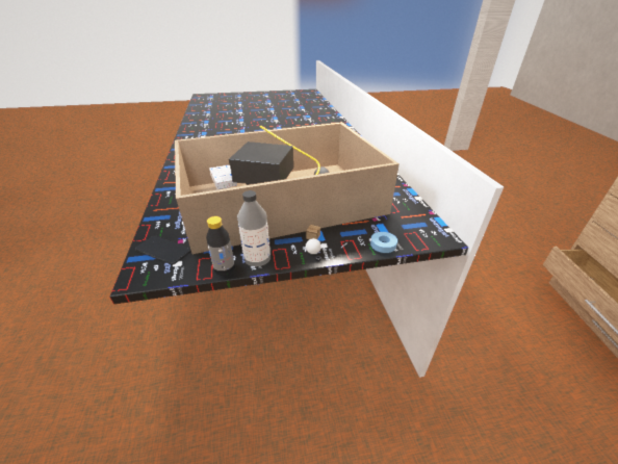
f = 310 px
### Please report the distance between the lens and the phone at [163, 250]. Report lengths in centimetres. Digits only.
83.2

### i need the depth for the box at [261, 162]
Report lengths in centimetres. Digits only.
91.0

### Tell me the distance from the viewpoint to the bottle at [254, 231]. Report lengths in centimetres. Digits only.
72.8

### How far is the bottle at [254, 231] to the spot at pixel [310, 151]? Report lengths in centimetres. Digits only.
58.7

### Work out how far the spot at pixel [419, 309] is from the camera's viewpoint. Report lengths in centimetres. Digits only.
117.4

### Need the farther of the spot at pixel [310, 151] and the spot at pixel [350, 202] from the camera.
spot at pixel [310, 151]

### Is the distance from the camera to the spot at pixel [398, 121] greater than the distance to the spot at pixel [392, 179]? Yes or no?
Yes

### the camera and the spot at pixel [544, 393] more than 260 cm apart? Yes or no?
No

